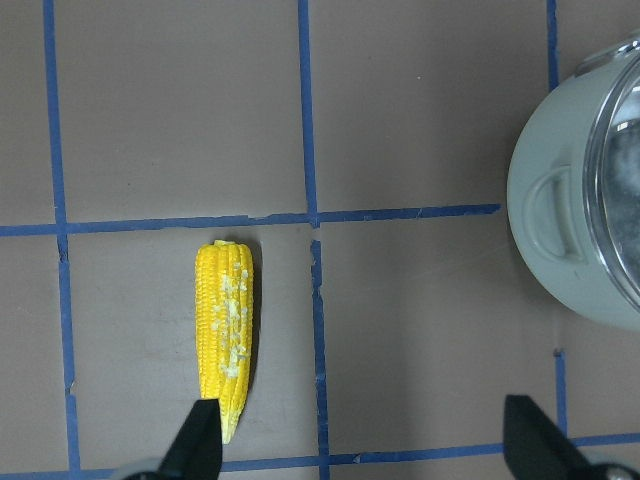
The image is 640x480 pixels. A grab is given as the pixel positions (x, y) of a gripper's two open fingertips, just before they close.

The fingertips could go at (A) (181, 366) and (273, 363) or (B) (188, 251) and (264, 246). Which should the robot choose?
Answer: A

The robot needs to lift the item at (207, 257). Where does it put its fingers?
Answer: [[188, 338], [264, 338]]

